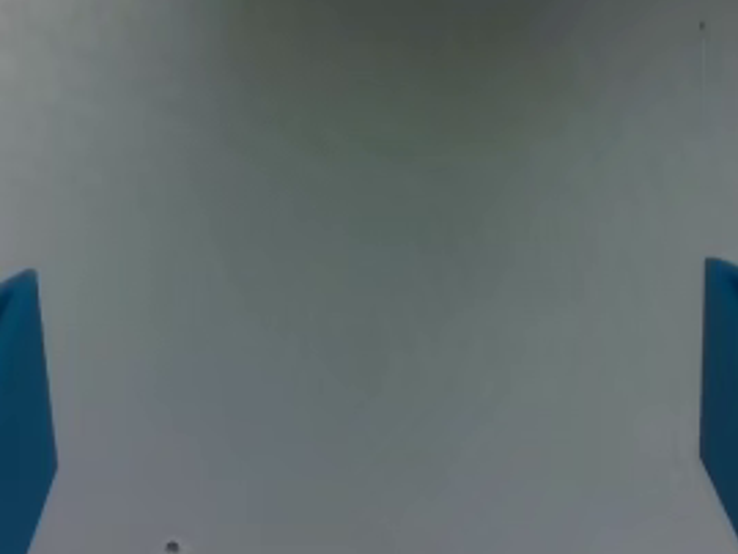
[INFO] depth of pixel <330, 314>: 14.6 inches.
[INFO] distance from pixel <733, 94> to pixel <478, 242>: 2.5 inches.
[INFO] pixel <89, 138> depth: 13.9 inches.
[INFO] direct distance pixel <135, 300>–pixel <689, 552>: 5.6 inches.
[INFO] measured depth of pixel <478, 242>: 14.2 inches.
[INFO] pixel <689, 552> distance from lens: 15.6 inches.
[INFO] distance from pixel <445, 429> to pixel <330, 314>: 1.5 inches.
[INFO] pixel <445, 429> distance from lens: 15.0 inches.
